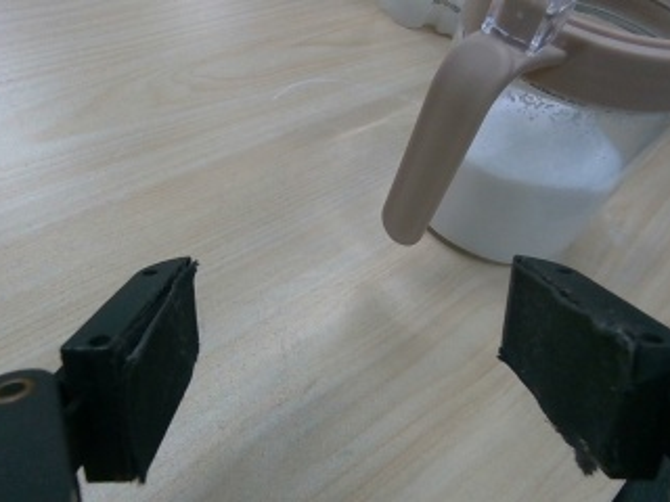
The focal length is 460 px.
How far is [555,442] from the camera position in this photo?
0.149 m

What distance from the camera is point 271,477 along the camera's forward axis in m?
0.129

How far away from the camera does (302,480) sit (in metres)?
0.130

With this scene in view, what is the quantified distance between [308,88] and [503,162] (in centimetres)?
13.7

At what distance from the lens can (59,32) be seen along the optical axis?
0.841 feet

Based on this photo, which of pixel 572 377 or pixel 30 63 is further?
pixel 30 63

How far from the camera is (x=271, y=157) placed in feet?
0.707

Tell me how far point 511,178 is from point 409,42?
7.46 inches

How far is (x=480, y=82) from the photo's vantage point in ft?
0.389

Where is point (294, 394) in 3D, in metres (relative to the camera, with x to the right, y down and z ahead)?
(-0.013, 0.046, 0.146)

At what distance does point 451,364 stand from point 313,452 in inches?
2.27

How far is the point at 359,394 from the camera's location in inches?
5.87

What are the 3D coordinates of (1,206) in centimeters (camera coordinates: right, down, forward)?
(-13.2, -1.8, 17.3)

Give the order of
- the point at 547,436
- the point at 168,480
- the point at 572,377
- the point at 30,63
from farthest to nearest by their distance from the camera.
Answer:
the point at 30,63, the point at 547,436, the point at 168,480, the point at 572,377

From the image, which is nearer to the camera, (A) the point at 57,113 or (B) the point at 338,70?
(A) the point at 57,113

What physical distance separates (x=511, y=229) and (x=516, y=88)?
0.057m

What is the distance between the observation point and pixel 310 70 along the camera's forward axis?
271 mm
